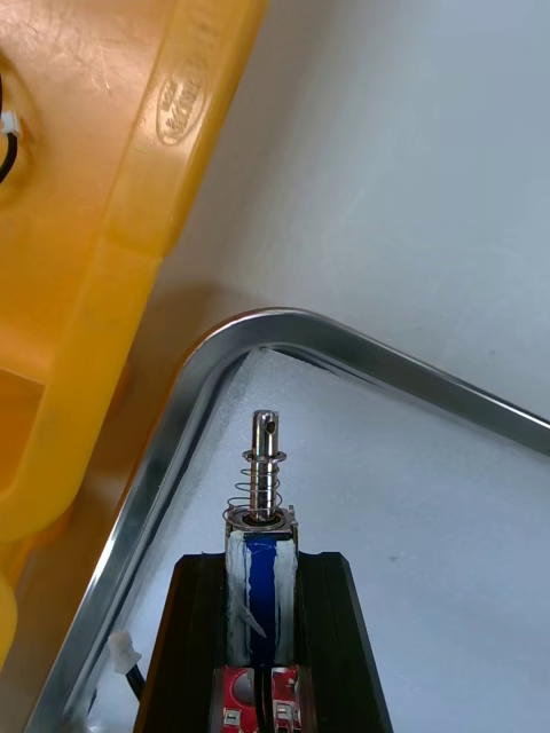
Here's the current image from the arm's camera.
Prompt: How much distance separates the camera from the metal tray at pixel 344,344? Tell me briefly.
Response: Roughly 0.151 m from the viewpoint.

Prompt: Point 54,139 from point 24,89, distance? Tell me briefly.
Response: Somewhere around 0.018 m.

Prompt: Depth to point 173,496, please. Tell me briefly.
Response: 0.191 m from the camera.

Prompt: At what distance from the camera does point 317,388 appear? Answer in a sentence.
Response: Point 317,388 sits about 0.183 m away.

